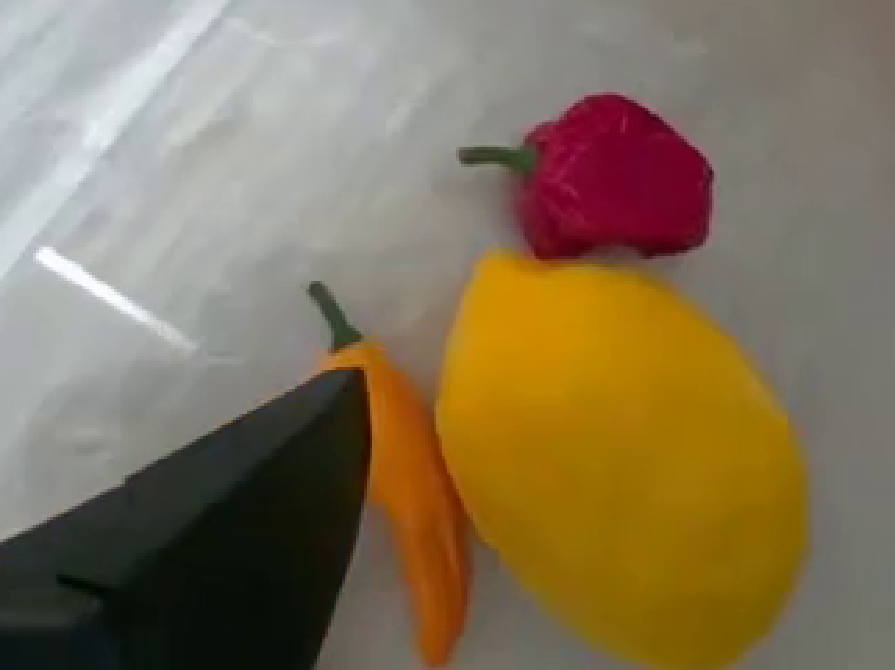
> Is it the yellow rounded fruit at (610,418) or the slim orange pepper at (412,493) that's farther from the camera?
slim orange pepper
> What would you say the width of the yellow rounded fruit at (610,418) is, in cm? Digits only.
4
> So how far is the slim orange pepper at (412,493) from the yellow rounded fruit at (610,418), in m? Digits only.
0.04
